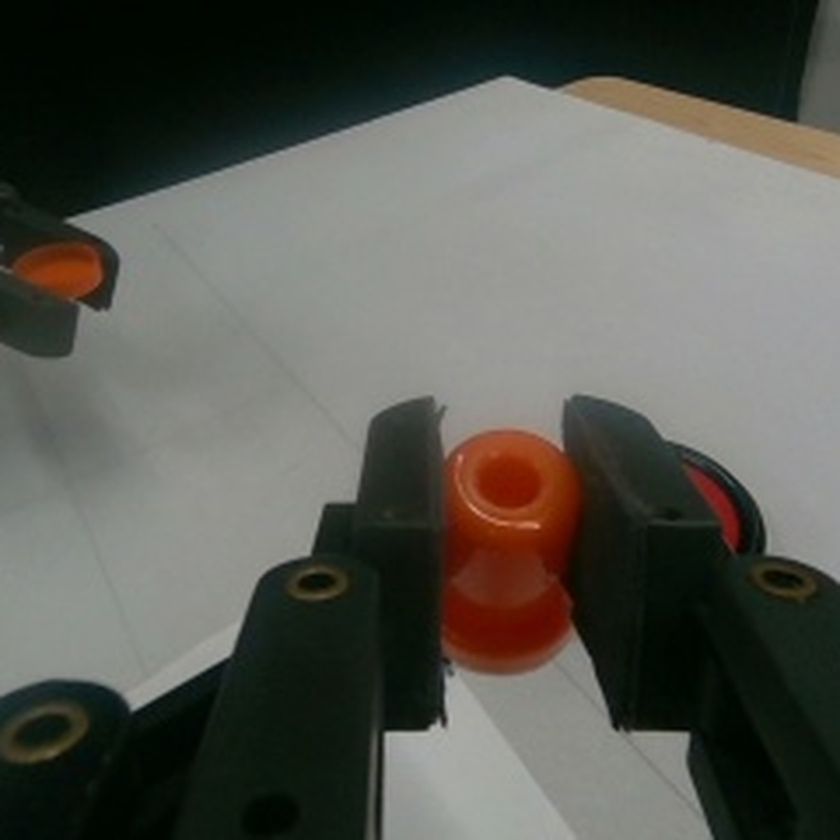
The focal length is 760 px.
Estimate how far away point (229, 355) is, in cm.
32.7
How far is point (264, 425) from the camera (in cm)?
28.8
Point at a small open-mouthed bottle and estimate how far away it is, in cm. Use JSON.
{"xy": [509, 544], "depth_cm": 8.9}
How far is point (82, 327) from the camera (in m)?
0.358
